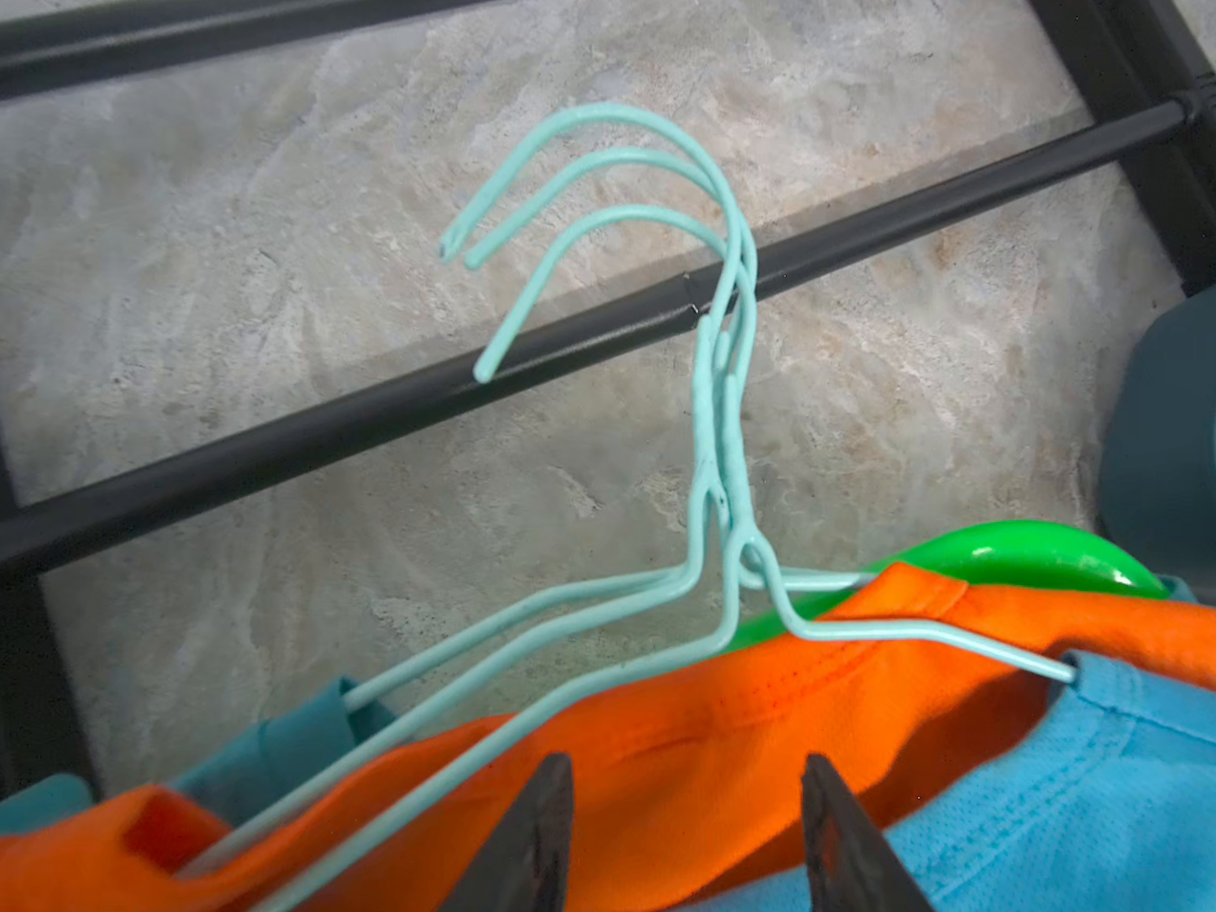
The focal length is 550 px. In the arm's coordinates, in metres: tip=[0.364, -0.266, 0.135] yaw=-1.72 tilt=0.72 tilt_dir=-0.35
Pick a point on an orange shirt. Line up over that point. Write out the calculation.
Orange shirt: at (762, 695)
Spot straight below the gripper: (675, 751)
Gap right in the image ≈ 0.019 m
Gap up in the image ≈ 0.010 m
Image right, in the arm's axes = (cos(yaw), sin(yaw)) = (cos(-1.72), sin(-1.72)) = (-0.149, -0.989)
Image up, in the arm's axes = (-sin(yaw), cos(yaw)) = (0.989, -0.149)
Move = gap right * image right + gap up * image up = 0.019 * (-0.149, -0.989) + 0.010 * (0.989, -0.149) = (0.007, -0.020) m
Target = tip + move = (0.364, -0.266) + (0.007, -0.020) = (0.371, -0.286) m
Length of the move = sqrt(0.007^2 + (-0.020)^2) = 0.021 m
Already lined up (within 0.02 m)? 0.021 >= 0.02, so no
